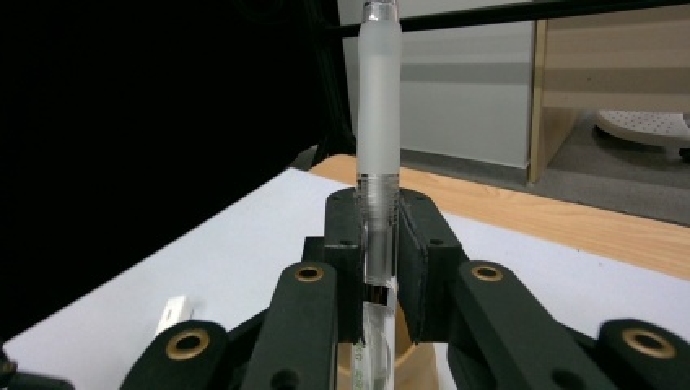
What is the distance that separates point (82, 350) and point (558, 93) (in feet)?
4.623

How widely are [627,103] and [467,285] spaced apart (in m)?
1.402

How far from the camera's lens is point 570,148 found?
157.0 cm

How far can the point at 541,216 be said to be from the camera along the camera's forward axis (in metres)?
0.381

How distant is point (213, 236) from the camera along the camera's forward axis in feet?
1.481

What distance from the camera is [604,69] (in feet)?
3.614

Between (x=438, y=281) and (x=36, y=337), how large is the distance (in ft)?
1.510

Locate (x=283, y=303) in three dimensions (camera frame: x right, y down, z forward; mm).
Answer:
(-10, 19, 61)

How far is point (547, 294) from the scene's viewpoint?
0.275 metres

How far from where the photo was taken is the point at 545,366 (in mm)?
47

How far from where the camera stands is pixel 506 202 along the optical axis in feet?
1.360

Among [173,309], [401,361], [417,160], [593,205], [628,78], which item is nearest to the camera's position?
[401,361]

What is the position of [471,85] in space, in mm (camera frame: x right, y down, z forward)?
(487, -421, 1357)

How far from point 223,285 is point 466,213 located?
0.281 meters

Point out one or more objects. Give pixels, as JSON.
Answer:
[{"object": "pen", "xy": [378, 114]}]

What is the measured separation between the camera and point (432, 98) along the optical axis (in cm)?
148.6

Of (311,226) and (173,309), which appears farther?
(311,226)
